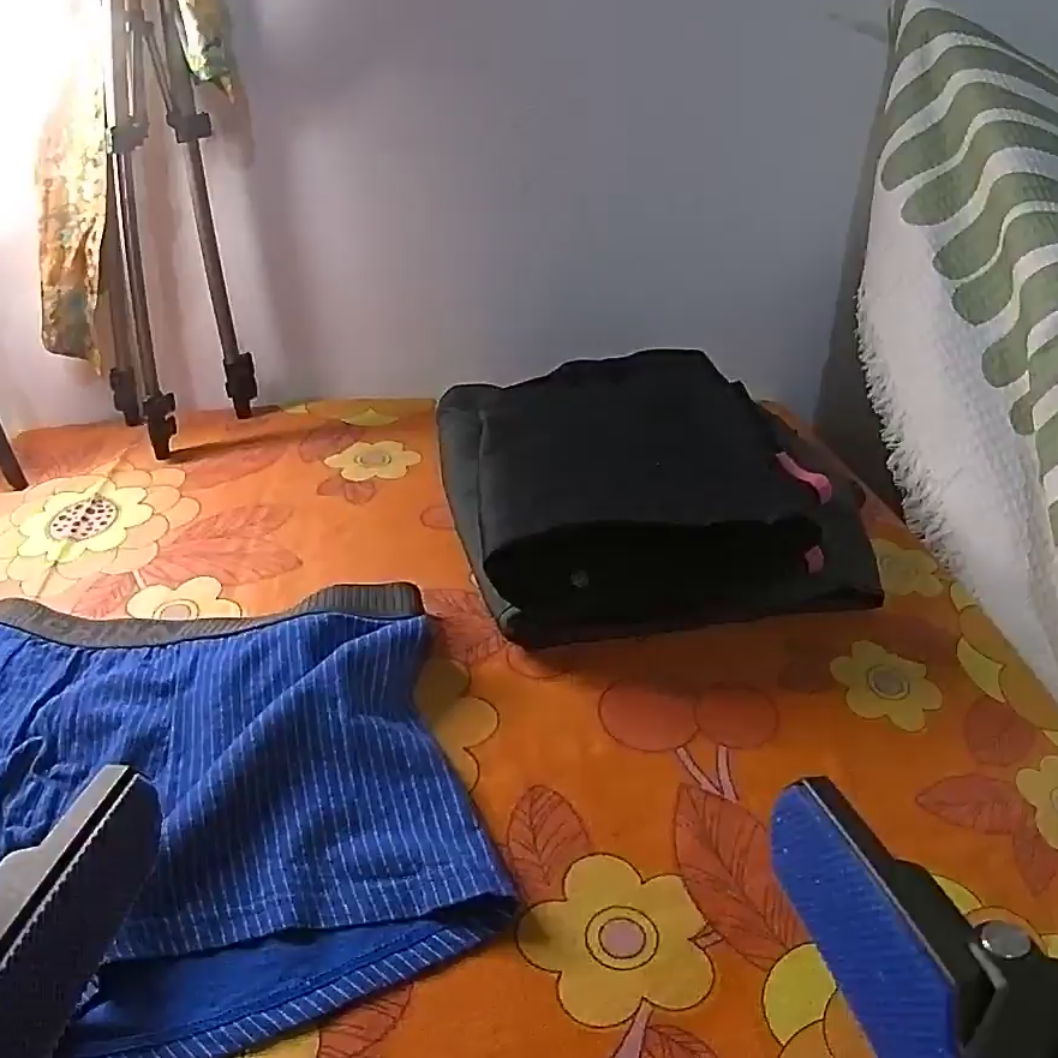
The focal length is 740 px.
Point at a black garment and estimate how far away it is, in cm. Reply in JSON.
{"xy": [623, 495], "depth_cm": 35.0}
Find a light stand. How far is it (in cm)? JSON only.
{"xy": [150, 39], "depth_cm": 40.4}
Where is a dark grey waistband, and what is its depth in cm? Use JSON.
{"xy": [383, 603], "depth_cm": 36.3}
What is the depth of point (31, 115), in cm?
43.2
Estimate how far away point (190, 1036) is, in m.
0.20
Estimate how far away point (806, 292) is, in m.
0.60
